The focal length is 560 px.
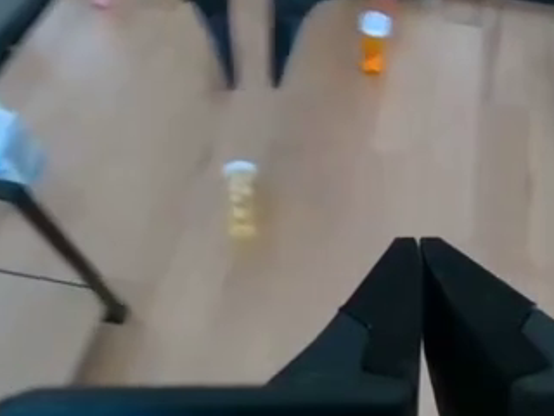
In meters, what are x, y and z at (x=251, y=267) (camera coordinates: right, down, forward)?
(-0.017, 0.046, 0.456)

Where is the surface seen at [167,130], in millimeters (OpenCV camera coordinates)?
(-98, -72, 535)

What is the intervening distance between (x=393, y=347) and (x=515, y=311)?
19 millimetres

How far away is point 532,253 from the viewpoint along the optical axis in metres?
0.439

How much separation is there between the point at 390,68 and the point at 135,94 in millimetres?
252

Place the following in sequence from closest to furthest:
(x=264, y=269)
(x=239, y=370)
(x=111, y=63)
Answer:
(x=239, y=370) → (x=264, y=269) → (x=111, y=63)

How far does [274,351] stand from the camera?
419 mm

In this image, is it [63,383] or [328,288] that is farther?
[328,288]

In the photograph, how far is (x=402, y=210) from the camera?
0.471 metres

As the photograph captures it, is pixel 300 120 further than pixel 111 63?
No

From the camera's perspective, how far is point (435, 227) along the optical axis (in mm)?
459

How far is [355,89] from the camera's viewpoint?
0.545m

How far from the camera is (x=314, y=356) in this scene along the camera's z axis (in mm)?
64

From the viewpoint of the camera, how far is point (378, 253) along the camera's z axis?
0.452m

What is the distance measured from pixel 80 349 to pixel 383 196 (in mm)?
255

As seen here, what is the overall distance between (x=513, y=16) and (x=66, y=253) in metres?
0.509

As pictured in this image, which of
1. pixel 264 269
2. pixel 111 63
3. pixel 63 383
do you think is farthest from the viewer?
pixel 111 63

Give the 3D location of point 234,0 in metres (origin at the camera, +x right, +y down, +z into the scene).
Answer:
(-0.046, -0.231, 0.624)

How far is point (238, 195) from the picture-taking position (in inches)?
19.23

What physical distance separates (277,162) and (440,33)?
0.781ft

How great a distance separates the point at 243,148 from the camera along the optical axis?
1.697 feet

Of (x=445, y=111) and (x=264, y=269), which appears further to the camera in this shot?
(x=445, y=111)

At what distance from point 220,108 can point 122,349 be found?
0.233m
